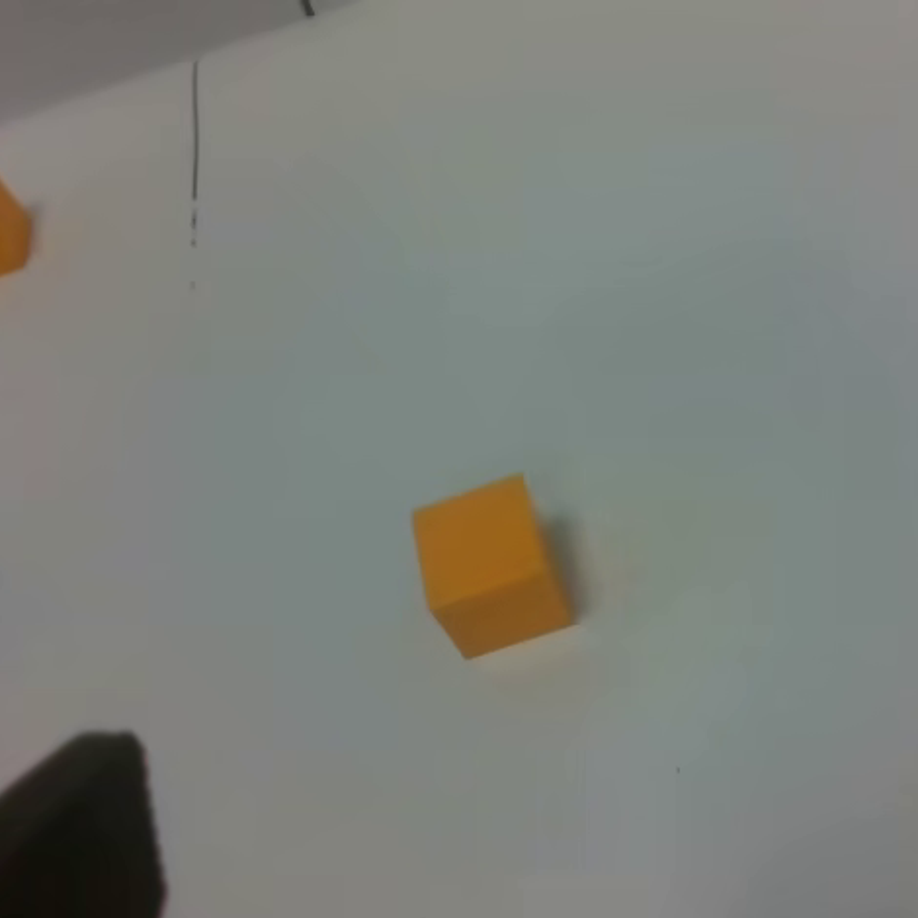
Q: Planning a pinch grasp on the loose orange cube: how wide is it?
(a) 0.4 in
(b) 0.6 in
(c) 1.0 in
(d) 1.7 in
A: (d)
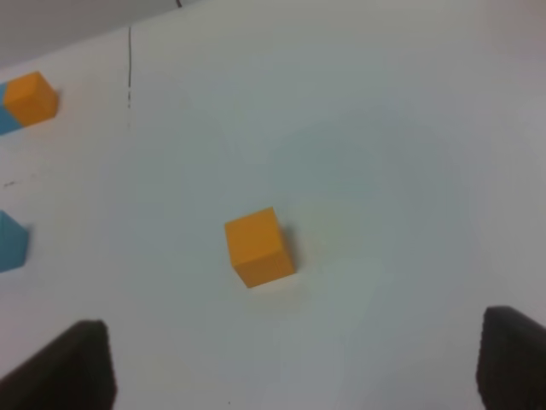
Q: Planning a pinch grasp on the orange cube at (258,246): how wide is it?
(a) 1.6 in
(b) 2.8 in
(c) 0.9 in
A: (a)
